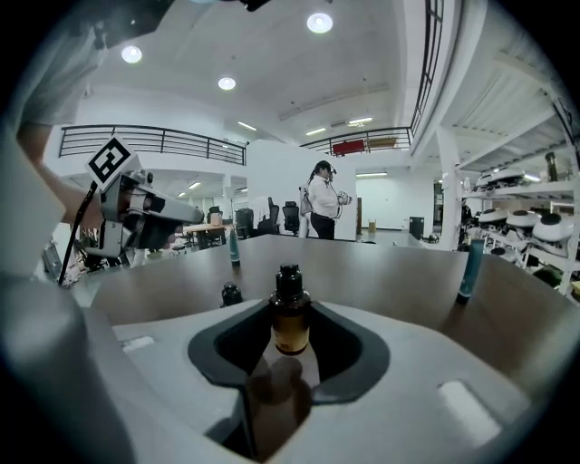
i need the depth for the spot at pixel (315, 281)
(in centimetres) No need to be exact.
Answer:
28cm.
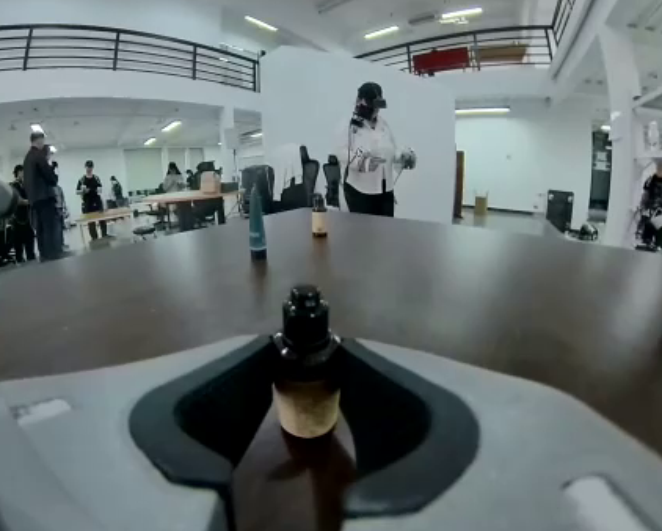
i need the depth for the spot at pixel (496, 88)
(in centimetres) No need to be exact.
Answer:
313cm.
